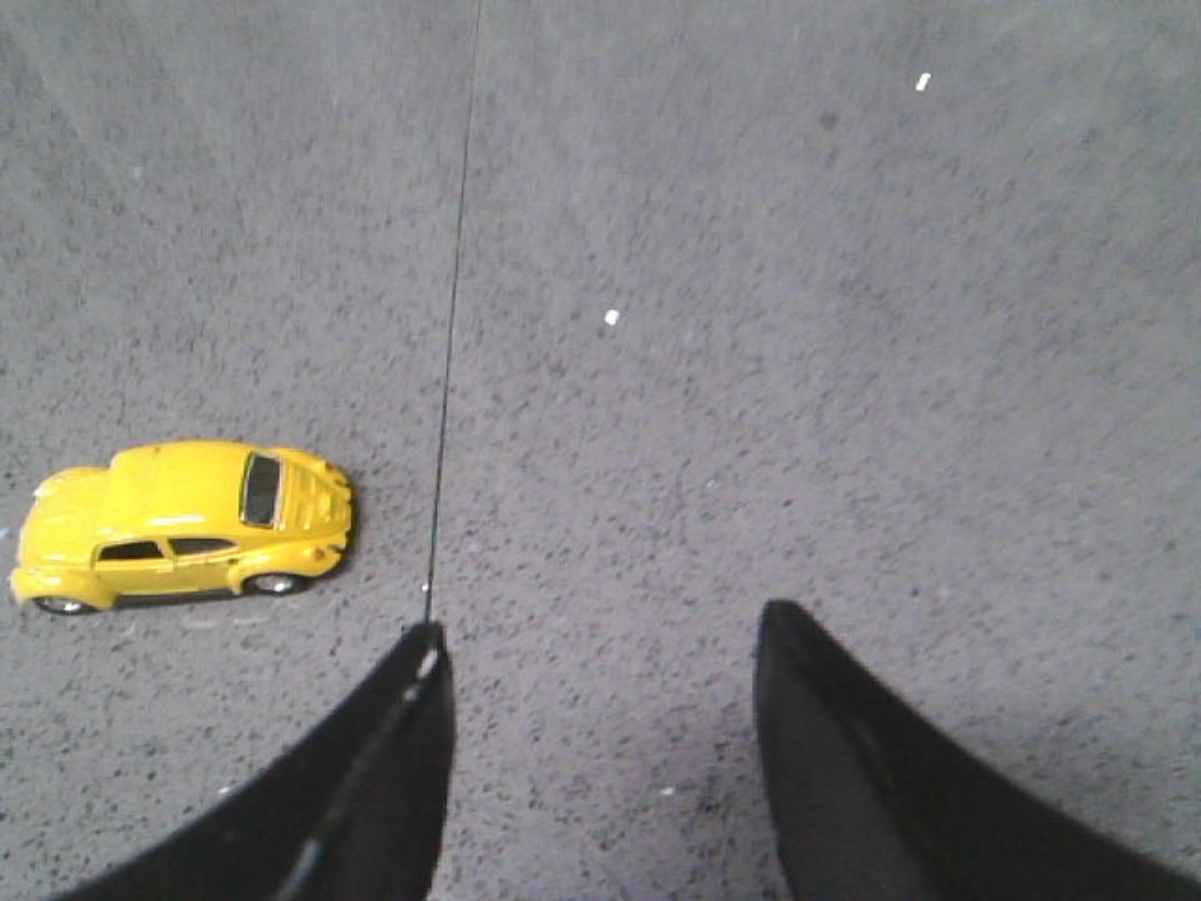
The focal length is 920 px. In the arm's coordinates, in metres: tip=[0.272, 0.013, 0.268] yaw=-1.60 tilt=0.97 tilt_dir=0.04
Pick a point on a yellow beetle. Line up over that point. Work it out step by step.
Yellow beetle: at (181, 517)
Going straight down, the gripper lands at: (688, 894)
Gap right in the picture ≈ -0.144 m
Gap up in the picture ≈ 0.102 m
Picture right, in the arm's axes = (cos(yaw), sin(yaw)) = (cos(-1.60), sin(-1.60)) = (-0.029, -1.000)
Picture up, in the arm's axes = (-sin(yaw), cos(yaw)) = (1.000, -0.029)
Move = gap right × picture right + gap up × picture up = -0.144 × (-0.029, -1.000) + 0.102 × (1.000, -0.029) = (0.106, 0.141) m
Goal = tip + move = (0.272, 0.013) + (0.106, 0.141) = (0.378, 0.154) m
Distance to move = √(0.106² + 0.141²) = 0.176 m
Lined up to begin with (within 0.02 m)? 0.176 ≥ 0.02, so no
